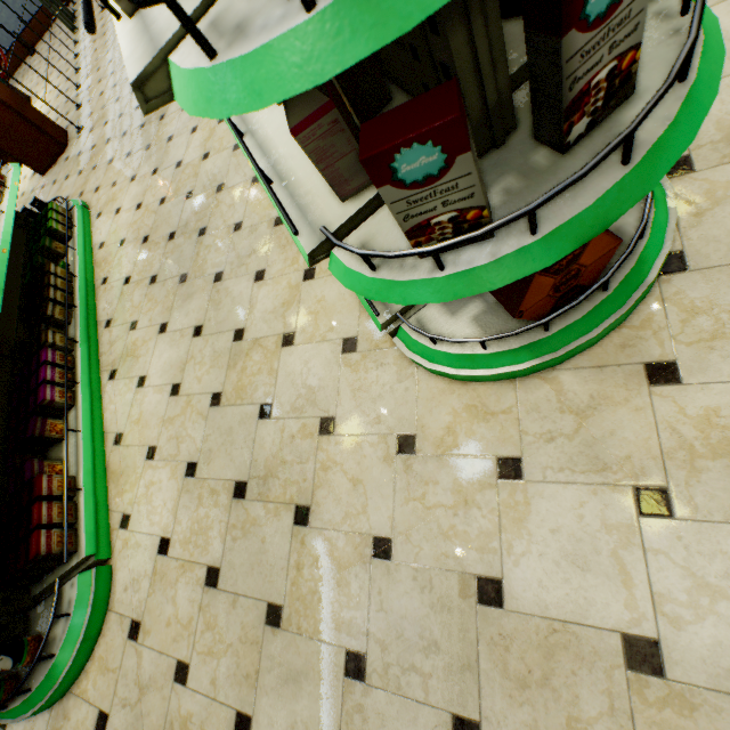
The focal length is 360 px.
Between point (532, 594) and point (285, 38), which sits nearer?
point (285, 38)

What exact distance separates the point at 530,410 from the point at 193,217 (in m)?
3.18

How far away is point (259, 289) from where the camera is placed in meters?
2.47

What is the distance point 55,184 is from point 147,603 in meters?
6.49

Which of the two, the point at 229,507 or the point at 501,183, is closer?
the point at 501,183

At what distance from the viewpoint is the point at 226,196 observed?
308cm

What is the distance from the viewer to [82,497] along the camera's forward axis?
7.86 ft

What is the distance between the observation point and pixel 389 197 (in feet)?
2.65

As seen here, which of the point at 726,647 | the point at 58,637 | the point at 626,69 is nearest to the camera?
the point at 626,69

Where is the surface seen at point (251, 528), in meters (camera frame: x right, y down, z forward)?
(-0.58, 0.84, 1.88)

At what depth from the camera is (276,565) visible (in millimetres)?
1744

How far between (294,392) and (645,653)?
1699 mm

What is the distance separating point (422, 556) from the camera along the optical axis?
1.46 m

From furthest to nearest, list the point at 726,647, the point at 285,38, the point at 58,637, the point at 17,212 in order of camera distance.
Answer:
the point at 17,212, the point at 58,637, the point at 726,647, the point at 285,38

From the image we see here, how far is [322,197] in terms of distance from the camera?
1288 millimetres

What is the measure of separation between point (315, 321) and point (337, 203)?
0.96m

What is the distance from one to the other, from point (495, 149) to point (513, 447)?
103 cm

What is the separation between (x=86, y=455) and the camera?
8.40ft

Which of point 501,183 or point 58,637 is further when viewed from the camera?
point 58,637

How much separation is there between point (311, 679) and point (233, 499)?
0.90 metres

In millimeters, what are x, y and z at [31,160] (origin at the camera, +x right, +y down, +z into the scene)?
(-5349, -3282, 5852)

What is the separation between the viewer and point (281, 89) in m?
0.53

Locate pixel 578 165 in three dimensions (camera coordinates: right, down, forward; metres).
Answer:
(0.52, -0.48, 0.88)
